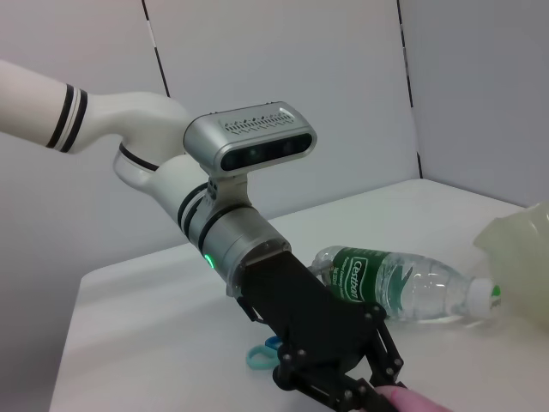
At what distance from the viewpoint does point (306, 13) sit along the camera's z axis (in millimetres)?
841

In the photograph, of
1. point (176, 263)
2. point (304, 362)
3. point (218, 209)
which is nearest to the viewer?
point (304, 362)

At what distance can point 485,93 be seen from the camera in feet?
2.370

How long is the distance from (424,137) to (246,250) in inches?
24.27

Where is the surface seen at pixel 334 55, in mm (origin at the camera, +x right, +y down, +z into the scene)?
(89, -253, 870)

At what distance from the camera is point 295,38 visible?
2.780ft

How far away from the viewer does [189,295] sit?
655 millimetres

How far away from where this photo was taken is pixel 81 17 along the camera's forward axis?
76.9 cm

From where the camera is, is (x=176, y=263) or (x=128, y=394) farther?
(x=176, y=263)

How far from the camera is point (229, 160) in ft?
1.166

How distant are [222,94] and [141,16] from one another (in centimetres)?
16.5

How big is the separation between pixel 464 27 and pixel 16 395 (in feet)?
2.984

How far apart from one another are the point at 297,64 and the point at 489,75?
11.90 inches

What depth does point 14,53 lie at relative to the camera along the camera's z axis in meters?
0.760

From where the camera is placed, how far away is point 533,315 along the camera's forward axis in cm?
45.7

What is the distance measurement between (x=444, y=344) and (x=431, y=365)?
0.032m

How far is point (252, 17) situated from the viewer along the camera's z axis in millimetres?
824

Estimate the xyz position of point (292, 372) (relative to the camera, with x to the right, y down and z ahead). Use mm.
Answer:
(8, 103, 325)

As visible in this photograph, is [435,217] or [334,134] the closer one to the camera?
[435,217]

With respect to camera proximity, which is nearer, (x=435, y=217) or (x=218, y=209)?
(x=218, y=209)

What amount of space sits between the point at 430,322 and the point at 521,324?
0.249 feet

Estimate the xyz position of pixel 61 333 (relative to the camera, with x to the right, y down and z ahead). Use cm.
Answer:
(-36.3, 20.9, 87.0)

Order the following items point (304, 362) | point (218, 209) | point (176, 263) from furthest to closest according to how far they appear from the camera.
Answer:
point (176, 263) > point (218, 209) > point (304, 362)
